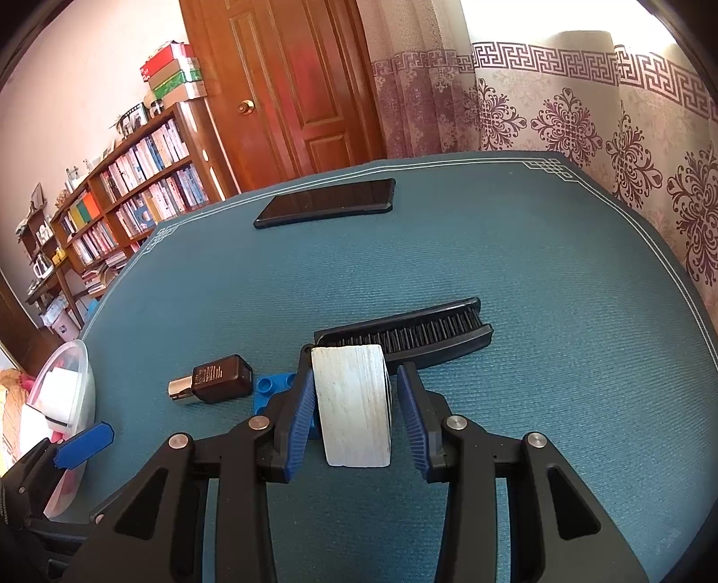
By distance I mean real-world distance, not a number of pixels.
How much is the distance from the spot at (269, 138) to the spot at (555, 317)? 128 cm.
Could you estimate how far the spot at (461, 282) is from the camera? 17 cm.
What's the camera depth reading for the spot at (404, 250)? 21 cm.
